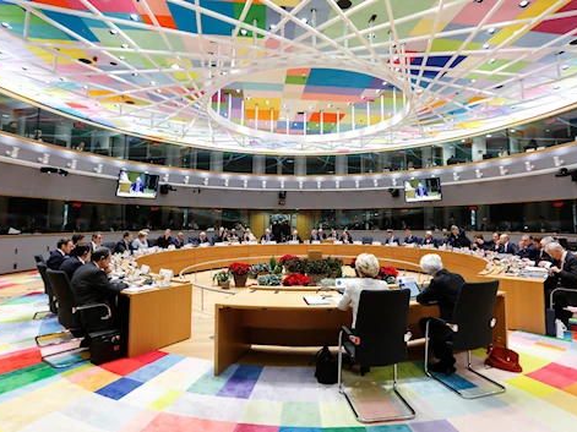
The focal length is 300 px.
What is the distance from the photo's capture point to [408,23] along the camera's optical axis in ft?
18.9

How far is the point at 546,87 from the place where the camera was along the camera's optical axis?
8.16 metres

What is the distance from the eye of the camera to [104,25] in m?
6.31

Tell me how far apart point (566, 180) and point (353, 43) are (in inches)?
329

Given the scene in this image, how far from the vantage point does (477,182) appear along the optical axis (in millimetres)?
11704

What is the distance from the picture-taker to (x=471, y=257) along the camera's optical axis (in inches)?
288

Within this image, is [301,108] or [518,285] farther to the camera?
[301,108]

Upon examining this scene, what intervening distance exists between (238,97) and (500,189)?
1027 centimetres

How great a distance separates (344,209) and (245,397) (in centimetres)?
1312

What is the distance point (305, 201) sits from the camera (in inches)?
612

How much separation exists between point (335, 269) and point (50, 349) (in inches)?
212

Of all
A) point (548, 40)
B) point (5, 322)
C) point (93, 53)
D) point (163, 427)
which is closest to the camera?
point (163, 427)

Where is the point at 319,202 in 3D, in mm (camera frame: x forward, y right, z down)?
(15470, 1667, -711)

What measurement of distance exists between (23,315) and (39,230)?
20.4 feet

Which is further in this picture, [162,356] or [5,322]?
[5,322]

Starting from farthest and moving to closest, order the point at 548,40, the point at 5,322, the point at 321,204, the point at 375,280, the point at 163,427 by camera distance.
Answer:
the point at 321,204 > the point at 548,40 > the point at 5,322 > the point at 375,280 > the point at 163,427

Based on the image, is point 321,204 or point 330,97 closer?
point 330,97

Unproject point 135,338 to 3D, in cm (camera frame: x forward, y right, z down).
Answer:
(374, -182, 147)

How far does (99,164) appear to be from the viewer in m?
11.9

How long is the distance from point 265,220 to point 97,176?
7.57 meters

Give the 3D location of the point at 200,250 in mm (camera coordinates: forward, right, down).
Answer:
(10565, -2992, 1181)

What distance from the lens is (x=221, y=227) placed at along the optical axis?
1540 centimetres

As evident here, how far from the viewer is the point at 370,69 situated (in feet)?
18.8
